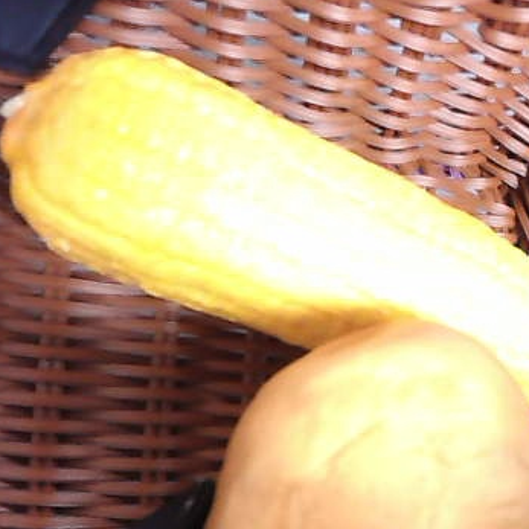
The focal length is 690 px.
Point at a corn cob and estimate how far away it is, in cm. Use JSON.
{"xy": [273, 221], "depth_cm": 13.0}
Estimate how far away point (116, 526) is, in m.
0.175
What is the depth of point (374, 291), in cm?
13.6
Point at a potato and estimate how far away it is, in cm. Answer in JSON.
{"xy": [375, 528], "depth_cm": 9.0}
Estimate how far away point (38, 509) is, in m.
0.172
